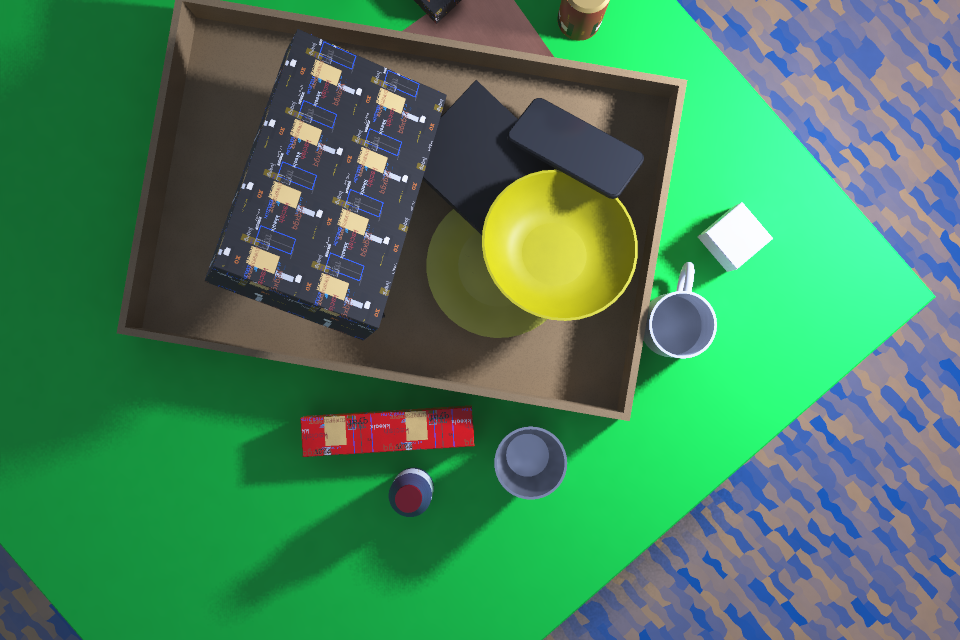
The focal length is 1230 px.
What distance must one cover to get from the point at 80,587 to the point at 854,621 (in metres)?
1.370

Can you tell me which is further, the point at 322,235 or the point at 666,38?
the point at 666,38

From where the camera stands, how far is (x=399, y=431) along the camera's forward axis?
144.4cm

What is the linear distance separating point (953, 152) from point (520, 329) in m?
1.132

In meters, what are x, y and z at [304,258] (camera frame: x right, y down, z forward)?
(-0.184, -0.065, 1.287)

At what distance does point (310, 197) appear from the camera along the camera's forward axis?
4.290 feet

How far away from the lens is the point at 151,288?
1.486m

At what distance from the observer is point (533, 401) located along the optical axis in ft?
4.632

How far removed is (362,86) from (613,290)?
0.365 m

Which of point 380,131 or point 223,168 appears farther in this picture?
point 223,168

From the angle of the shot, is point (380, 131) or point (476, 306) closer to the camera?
point (380, 131)

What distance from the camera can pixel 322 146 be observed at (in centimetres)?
132.9

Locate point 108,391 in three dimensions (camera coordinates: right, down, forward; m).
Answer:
(-0.451, 0.087, 1.487)

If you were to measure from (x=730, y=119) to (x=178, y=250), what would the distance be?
2.262 feet

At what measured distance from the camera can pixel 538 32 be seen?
1.494 m

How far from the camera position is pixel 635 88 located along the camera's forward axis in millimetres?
1469

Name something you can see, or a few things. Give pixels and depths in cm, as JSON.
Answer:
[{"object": "phone", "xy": [575, 148], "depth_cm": 142.2}, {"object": "box", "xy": [328, 188], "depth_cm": 131.8}]

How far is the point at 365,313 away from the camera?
1.297 m
